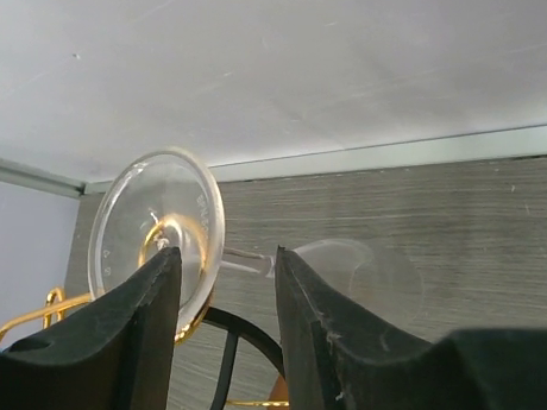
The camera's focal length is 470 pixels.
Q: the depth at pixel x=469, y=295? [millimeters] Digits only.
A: 342
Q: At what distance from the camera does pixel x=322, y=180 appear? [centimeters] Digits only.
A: 44.7
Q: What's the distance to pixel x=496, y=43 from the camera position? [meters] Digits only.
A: 0.256
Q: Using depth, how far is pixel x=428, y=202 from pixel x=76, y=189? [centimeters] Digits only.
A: 62.9
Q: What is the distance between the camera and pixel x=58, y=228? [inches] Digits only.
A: 31.0
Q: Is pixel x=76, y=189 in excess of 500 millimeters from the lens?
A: Yes
